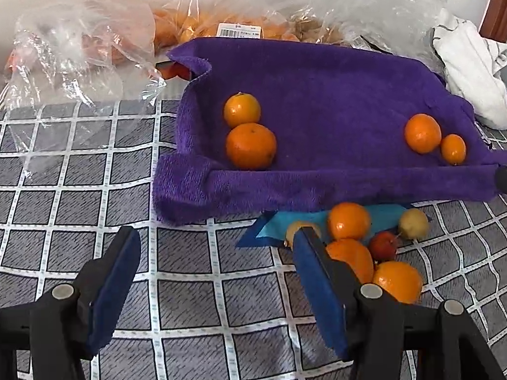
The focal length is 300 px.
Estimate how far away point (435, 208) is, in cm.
23.0
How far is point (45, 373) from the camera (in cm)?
4.3
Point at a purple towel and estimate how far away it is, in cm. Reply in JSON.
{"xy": [337, 109], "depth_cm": 31.0}
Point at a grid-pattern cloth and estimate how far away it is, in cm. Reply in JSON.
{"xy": [217, 358], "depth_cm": 15.0}
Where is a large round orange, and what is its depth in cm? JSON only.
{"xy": [250, 147], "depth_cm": 23.0}
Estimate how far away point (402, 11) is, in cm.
38.7
